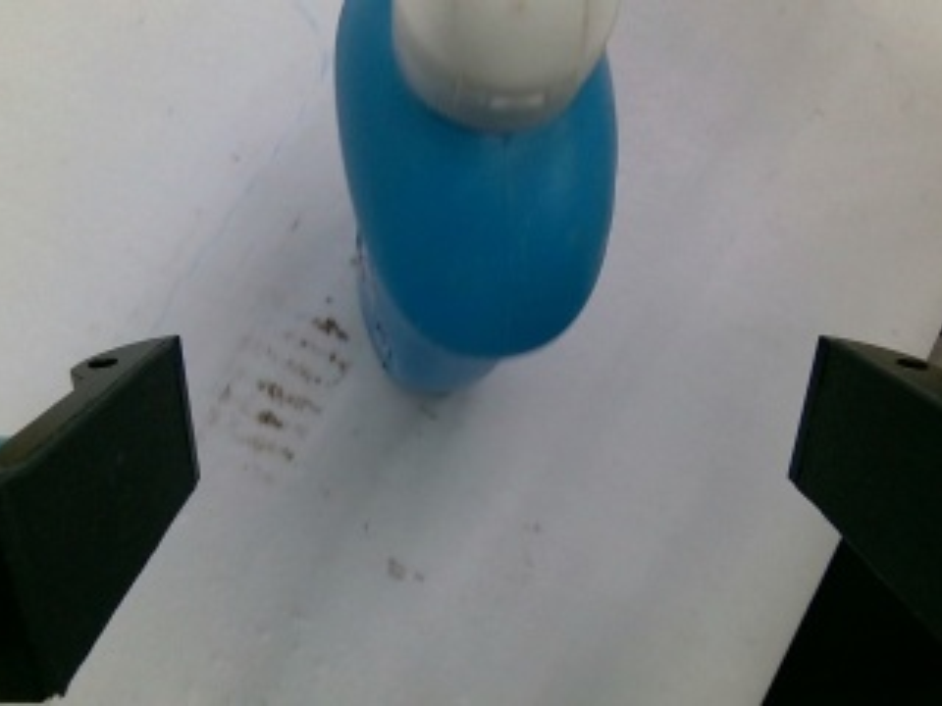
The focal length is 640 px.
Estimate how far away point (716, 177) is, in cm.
29.0
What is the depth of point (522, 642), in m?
0.262
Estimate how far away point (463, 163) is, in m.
0.109
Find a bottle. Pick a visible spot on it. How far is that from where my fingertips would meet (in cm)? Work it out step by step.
Where the fingertips would meet: at (490, 395), depth ≈ 11.4 cm
Bottle: at (472, 80), depth ≈ 9.4 cm
Ahead = object depth - fingertip depth = 9.4 - 11.4 = -2.0 cm
Right of the fingertips ≈ -0.4 cm
Down from the fingertips ≈ -4.8 cm
Distance = sqrt(ahead^2 + right^2 + down^2) = sqrt((-2.0)^2 + (-0.4)^2 + (-4.8)^2) = 5.2 cm
